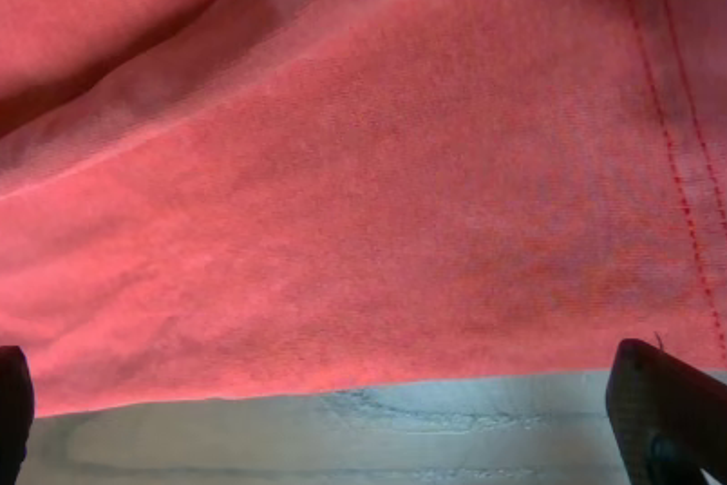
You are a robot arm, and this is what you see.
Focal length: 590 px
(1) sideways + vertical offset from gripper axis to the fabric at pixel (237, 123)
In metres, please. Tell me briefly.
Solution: Move the gripper 0.020 m left and 0.020 m up.
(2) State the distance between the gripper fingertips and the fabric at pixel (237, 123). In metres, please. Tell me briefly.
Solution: Close to 0.078 m.
